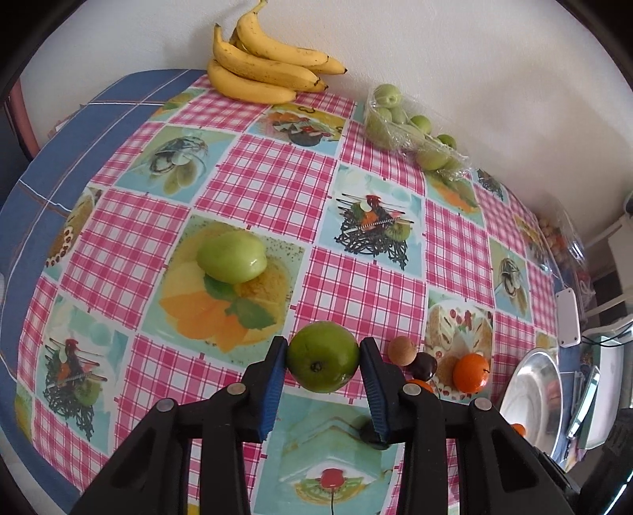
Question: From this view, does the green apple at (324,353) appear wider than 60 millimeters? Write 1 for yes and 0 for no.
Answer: 0

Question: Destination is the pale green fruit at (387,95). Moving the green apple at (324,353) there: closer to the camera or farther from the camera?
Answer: farther

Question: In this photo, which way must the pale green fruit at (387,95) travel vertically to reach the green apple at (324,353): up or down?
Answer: down

